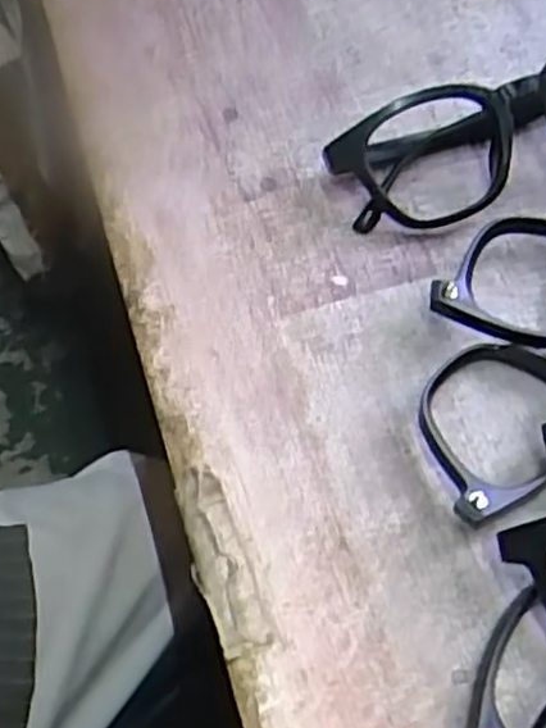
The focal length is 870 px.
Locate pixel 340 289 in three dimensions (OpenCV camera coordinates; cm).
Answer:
(2.4, -2.6, 30.6)

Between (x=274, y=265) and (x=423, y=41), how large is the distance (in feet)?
0.42

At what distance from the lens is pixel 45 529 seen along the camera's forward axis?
1.514 ft

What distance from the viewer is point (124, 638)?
0.47m

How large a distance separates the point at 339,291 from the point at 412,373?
39mm

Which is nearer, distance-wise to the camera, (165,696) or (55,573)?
(55,573)

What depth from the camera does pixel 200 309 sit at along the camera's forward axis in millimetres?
301

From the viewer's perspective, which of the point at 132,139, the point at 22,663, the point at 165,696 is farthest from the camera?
the point at 165,696

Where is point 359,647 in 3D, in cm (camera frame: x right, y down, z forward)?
(2.5, 8.1, 25.3)

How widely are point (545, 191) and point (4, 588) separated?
31.0cm

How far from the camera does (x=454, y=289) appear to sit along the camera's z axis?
28.7cm

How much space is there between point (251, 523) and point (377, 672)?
0.182 ft

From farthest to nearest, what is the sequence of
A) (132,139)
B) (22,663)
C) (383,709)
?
(22,663)
(132,139)
(383,709)

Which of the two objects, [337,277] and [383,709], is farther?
[337,277]

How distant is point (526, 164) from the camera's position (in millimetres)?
335

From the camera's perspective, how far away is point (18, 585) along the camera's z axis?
0.44 m

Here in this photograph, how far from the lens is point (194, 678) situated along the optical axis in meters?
0.61

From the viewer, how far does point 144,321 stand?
0.30 meters

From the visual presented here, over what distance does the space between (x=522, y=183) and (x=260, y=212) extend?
0.329 ft

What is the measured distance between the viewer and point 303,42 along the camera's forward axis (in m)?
0.36

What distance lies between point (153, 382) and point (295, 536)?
7.0cm

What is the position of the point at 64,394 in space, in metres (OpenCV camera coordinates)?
(-0.261, 0.037, 1.082)
